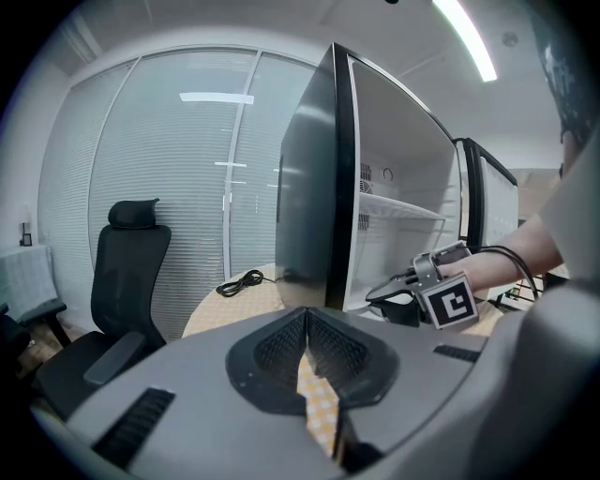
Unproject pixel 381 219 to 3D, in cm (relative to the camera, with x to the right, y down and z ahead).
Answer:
(25.3, -6.5, 41.9)

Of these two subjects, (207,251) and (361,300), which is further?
(207,251)

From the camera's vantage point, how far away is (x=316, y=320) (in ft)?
0.307

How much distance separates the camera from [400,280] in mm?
200

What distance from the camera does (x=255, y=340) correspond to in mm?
61

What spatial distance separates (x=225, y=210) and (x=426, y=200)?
90.7cm

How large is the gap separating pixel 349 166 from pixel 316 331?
14.2 centimetres

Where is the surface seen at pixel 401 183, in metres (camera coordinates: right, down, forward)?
(0.338, -0.193, 0.404)

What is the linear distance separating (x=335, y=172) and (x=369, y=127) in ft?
0.826

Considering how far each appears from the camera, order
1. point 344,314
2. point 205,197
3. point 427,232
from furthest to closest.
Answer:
point 205,197
point 427,232
point 344,314

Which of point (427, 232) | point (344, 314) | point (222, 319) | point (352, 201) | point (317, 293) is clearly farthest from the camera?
point (427, 232)

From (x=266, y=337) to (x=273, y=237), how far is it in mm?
824

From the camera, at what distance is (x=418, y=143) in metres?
0.259

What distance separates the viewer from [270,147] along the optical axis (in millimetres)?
773

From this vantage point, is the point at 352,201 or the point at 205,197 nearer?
the point at 352,201

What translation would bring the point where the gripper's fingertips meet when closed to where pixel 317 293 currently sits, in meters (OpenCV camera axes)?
(0.009, 0.005, 0.038)

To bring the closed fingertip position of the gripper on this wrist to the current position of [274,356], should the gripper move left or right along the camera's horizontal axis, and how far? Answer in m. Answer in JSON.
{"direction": "left", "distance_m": 0.024}

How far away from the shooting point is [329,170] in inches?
4.89

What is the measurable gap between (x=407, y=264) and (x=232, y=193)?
0.889m

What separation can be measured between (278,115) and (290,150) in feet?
2.623

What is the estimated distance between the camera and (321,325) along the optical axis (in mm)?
88

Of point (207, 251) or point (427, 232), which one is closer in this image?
point (427, 232)

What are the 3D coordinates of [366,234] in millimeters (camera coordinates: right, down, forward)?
(192, -15, 405)

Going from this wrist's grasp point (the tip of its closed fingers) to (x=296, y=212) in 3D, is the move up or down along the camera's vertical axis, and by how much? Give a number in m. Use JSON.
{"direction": "up", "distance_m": 0.097}

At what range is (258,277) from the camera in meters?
0.495

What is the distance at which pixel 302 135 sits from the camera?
196 mm

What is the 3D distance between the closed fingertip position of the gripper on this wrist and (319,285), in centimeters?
3.5
